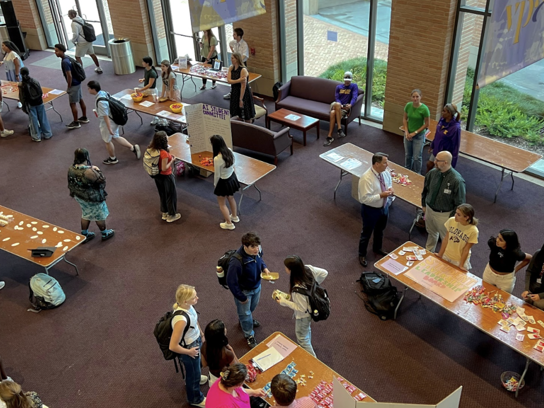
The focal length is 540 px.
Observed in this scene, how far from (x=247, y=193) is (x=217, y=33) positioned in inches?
236

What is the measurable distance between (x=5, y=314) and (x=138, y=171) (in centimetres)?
389

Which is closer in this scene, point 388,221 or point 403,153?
point 388,221

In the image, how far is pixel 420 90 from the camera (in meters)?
10.1

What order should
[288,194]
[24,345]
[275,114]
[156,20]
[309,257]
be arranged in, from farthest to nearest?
[156,20], [275,114], [288,194], [309,257], [24,345]

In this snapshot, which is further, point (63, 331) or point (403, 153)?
point (403, 153)

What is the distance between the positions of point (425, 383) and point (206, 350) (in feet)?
8.43

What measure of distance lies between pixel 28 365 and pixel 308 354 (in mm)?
3372

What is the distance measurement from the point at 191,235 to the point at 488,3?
616cm

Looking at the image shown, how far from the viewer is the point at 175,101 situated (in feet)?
36.2

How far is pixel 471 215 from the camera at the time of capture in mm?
5801

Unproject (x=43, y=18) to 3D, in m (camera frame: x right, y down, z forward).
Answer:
(-6.77, -5.50, 15.97)

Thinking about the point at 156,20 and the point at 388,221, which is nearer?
the point at 388,221

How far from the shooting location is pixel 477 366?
19.5 ft

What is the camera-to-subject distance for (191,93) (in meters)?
13.3

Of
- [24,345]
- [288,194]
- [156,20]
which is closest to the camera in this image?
[24,345]

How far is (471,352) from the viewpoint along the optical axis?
6.09 metres

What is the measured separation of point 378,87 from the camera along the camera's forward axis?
11409 millimetres

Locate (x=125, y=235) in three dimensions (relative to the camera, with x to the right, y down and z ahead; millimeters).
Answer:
(-2266, 493, 8291)

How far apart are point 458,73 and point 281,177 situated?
3759mm

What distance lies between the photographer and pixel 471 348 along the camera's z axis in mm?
6142

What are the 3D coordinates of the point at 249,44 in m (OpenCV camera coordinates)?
(-0.53, -3.71, 12.57)

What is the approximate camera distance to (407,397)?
564cm
